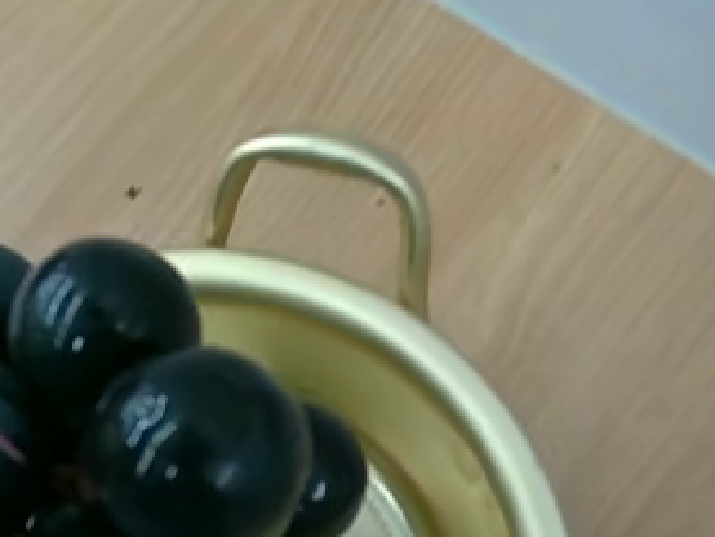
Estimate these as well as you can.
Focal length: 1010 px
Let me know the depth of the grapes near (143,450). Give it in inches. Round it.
The camera is 4 inches from the grapes near (143,450).
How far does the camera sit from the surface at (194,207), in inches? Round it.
The camera is 13 inches from the surface at (194,207).
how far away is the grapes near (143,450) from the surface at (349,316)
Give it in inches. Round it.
Best guess: 5 inches.
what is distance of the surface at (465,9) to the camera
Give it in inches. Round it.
The camera is 14 inches from the surface at (465,9).
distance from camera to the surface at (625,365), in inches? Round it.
I'd estimate 12 inches.
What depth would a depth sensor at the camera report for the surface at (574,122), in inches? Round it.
The surface at (574,122) sits about 13 inches away.
